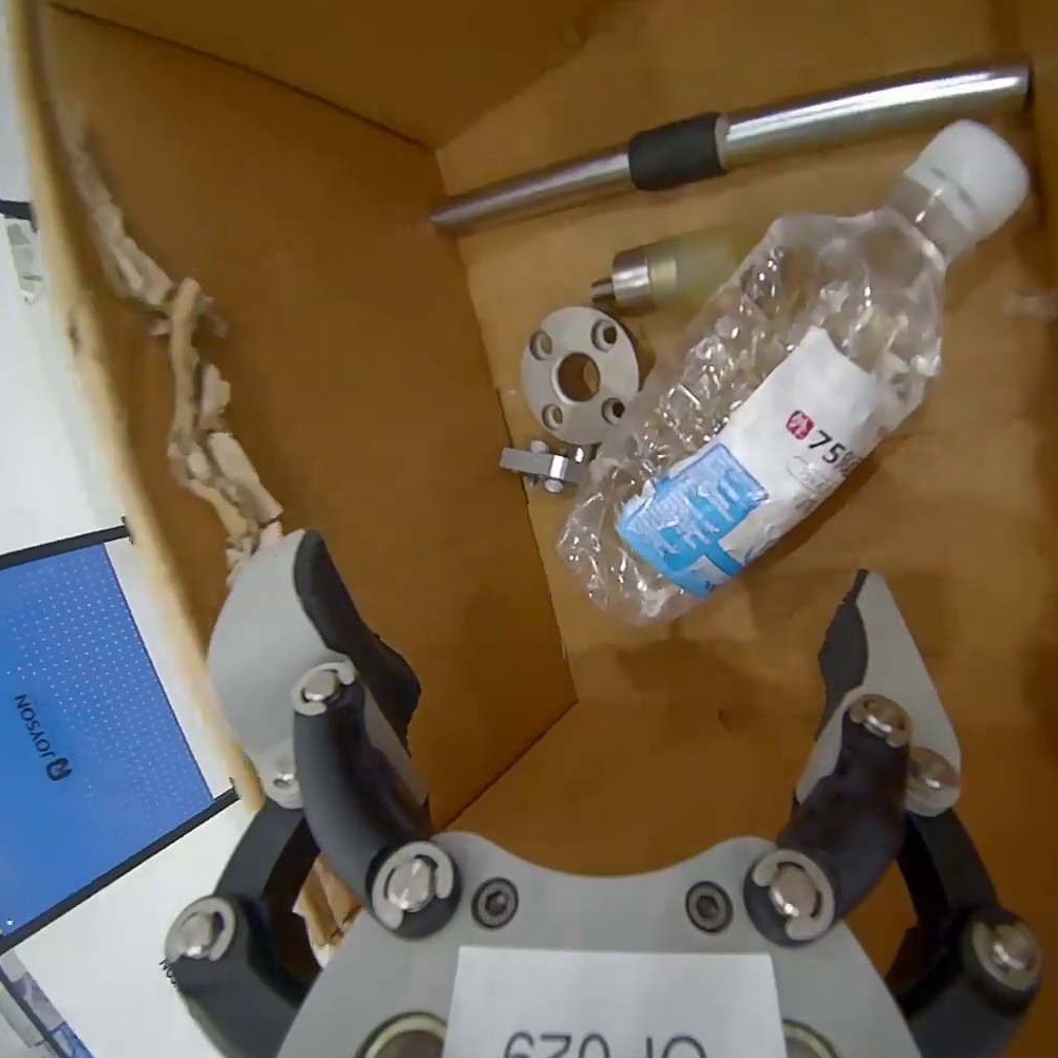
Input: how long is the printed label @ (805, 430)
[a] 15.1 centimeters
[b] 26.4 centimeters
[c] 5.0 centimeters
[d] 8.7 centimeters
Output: d
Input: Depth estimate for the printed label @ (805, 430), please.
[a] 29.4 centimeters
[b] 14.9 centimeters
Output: b
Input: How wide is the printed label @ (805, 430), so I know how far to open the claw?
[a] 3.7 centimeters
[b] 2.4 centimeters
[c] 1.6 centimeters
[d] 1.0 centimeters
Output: a
